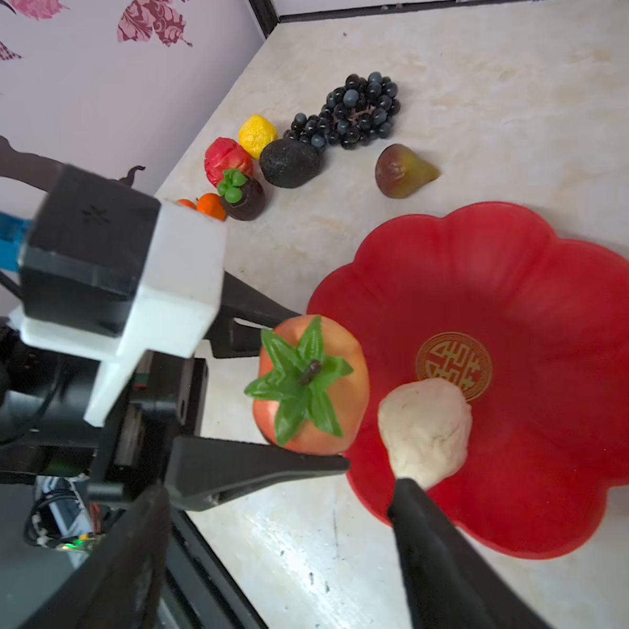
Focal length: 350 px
Input: Is the pear on the left or right of the gripper as seen in the photo?
Output: right
Input: Does reaching the tomato mean moving the hand left or right?
Output: right
Input: Please estimate how far the pear lies ahead of the gripper tips along its pointing axis.
Output: 4.8 inches
Input: Tell me how much farther the gripper must advance to line up with the tomato.
Output: 2.0 inches
